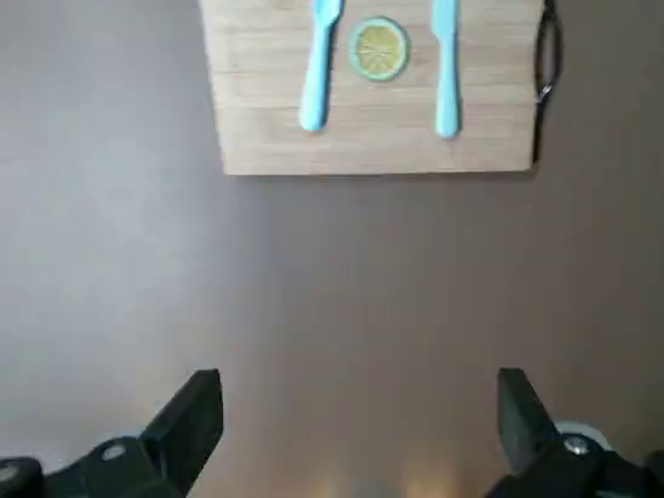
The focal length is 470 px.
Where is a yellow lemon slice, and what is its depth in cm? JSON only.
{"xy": [378, 40], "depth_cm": 46.6}
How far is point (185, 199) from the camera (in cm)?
54.1
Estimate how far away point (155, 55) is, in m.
0.490
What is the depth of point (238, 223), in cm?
54.9
